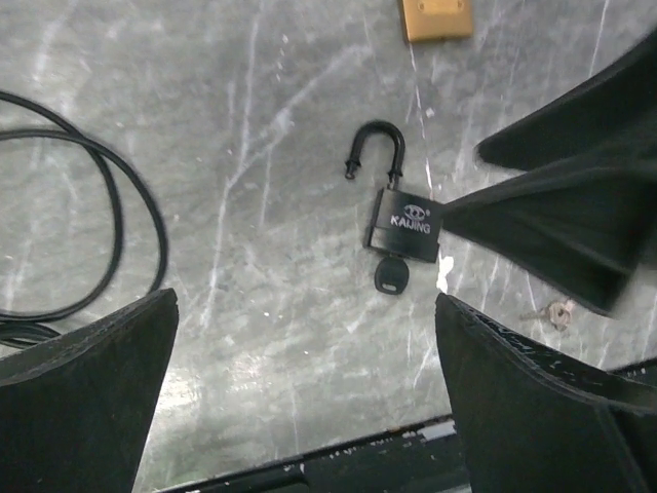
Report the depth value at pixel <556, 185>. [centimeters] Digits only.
16
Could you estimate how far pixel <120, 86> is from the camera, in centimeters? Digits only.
31
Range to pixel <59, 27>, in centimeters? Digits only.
30
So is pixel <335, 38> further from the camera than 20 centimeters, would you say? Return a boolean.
true
